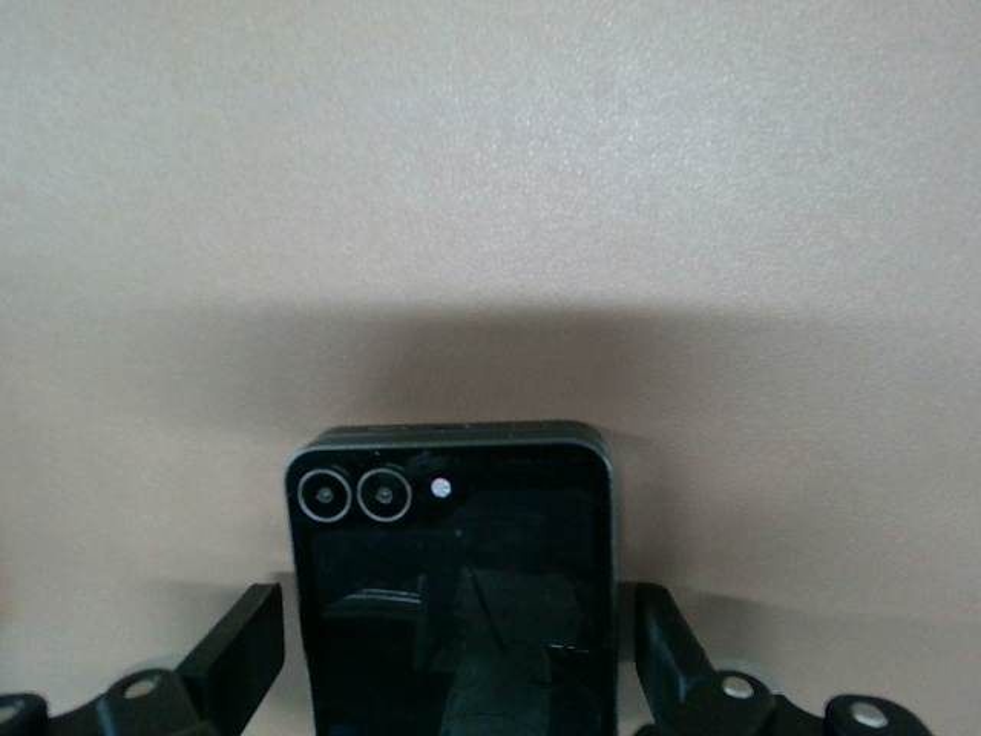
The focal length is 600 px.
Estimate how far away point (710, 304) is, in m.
0.123
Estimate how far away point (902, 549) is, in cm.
13.0
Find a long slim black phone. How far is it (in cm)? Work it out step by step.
Position in the image: (454, 543)
Opposite edges: (297, 586), (613, 577)
Apparent size = √((613 - 297)² + (586 - 577)²) = 316 px
True size ≈ 6.7 cm
Depth = focal length · true size / apparent size = 600 · 6.7 / 316 = 12.7 cm
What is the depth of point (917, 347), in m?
0.121
